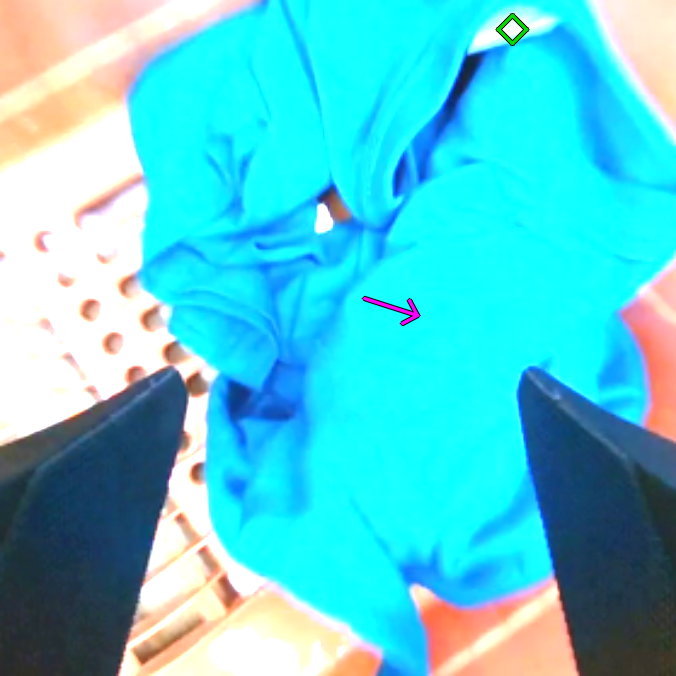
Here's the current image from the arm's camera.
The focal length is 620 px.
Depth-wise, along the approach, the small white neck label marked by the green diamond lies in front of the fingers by 8.5 cm.
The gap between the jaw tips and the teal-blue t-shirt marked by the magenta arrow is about 4.3 cm.
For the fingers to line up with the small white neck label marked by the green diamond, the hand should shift 4.4 cm to the right.
